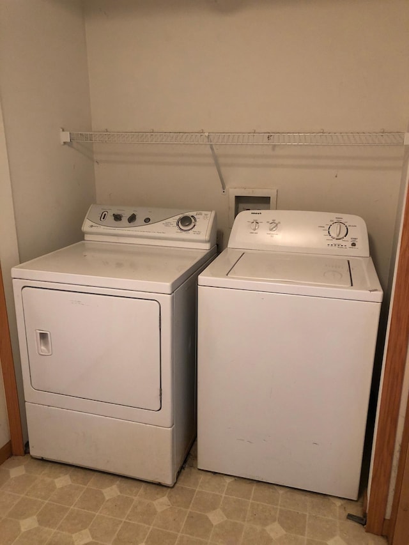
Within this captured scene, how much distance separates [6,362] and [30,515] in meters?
0.60

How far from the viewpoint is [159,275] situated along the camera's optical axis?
5.24 ft

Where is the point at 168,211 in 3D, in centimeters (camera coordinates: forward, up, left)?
(213, 31, 18)

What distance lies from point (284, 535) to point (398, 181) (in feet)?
5.28

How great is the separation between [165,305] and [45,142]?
1026 millimetres

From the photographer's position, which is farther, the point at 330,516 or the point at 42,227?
the point at 42,227

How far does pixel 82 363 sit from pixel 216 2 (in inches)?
70.4

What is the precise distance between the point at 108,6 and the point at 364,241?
5.75ft

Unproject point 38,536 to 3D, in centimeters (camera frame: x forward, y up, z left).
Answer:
(151, -94, 59)

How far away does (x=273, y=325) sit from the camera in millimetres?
1548

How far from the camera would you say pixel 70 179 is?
2191mm

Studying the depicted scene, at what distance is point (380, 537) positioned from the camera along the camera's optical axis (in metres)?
1.52

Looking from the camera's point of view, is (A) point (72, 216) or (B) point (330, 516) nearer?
(B) point (330, 516)

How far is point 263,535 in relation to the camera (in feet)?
5.02

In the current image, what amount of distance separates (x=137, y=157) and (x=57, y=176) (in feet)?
1.58

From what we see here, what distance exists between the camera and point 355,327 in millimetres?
1471

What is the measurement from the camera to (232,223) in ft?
7.56

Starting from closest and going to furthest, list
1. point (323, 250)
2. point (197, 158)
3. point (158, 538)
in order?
point (158, 538) < point (323, 250) < point (197, 158)

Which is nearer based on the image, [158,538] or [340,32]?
[158,538]

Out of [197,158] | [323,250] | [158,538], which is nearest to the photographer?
[158,538]

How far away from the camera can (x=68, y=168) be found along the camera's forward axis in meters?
2.17

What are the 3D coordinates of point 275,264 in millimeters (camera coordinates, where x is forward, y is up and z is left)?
(1761, 35, -296)

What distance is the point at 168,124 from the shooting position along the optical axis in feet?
7.42
